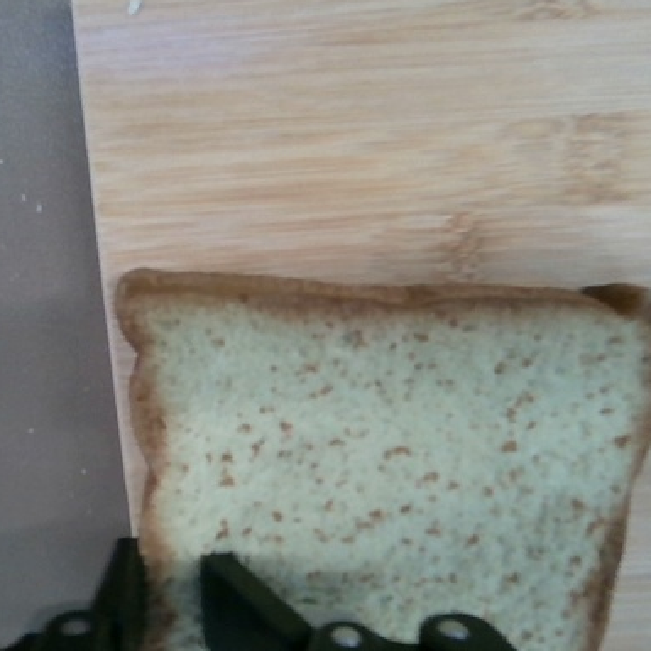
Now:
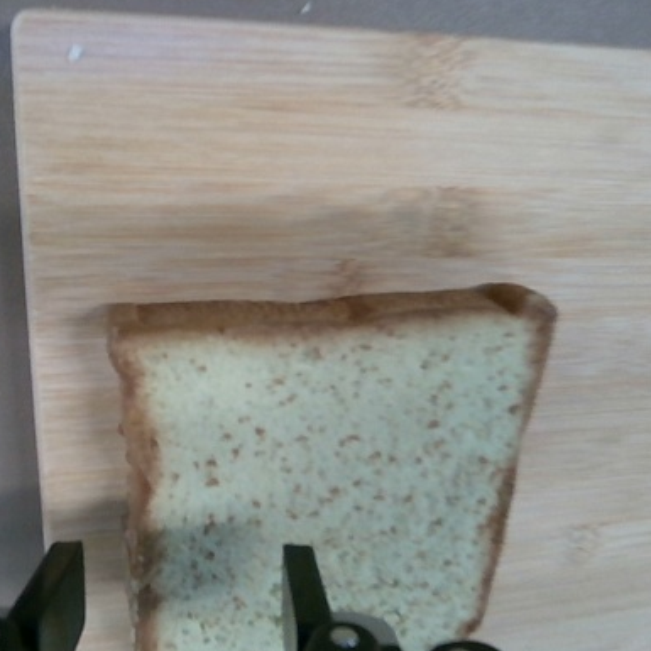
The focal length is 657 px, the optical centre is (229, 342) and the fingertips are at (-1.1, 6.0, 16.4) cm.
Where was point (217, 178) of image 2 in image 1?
[297, 128]
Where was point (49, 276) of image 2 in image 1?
[122, 250]
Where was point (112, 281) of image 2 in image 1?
[189, 252]
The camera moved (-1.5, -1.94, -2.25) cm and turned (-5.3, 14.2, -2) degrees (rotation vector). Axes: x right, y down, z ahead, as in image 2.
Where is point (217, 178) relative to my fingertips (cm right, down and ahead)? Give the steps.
Same point in image 1: (297, 128)
Lens distortion: small
Corrected for the turn = (297, 128) rotated by (5.3, -14.2, 2) degrees = (142, 57)
Parallax in y = 57 - 178 = -121 px
Pixels from centre = 57 - 342 = -285 px
Depth = (focal length * move down - pixels from centre * move ahead) / parallax = (657 * (-1.94) - (-285) * (-2.25)) / (-121) = (-1274.58 - 641.25) / (-121) = -1915.83 / (-121) = 15.8 cm
Right of the camera = (x - centre x) * depth / focal length = (217 - 229) * 15.8 / 657 = -0.3 cm
Down from the camera = (y - centre y) * depth / focal length = (178 - 342) * 15.8 / 657 = -3.9 cm
Offset = (right, down, depth) - fingertips = (-0.3, -3.9, 15.8) - (-1.1, 6.0, 16.4) = (0.8, -9.9, -0.6) cm
Would closing now pinch that exact spot? no
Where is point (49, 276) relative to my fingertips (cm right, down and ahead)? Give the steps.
Same point in image 1: (122, 250)
Lens distortion: small
Corrected for the turn = (122, 250) rotated by (5.3, -14.2, 2) degrees = (-55, 170)
Parallax in y = 170 - 276 = -106 px
Pixels from centre = 170 - 342 = -172 px
Depth = (focal length * move down - pixels from centre * move ahead) / parallax = (657 * (-1.94) - (-172) * (-2.25)) / (-106) = (-1274.58 - 387) / (-106) = -1661.58 / (-106) = 15.7 cm
Right of the camera = (x - centre x) * depth / focal length = (49 - 229) * 15.7 / 657 = -4.3 cm
Down from the camera = (y - centre y) * depth / focal length = (276 - 342) * 15.7 / 657 = -1.6 cm
Offset = (right, down, depth) - fingertips = (-4.3, -1.6, 15.7) - (-1.1, 6.0, 16.4) = (-3.2, -7.6, -0.7) cm
Would closing now pinch that exact spot? no
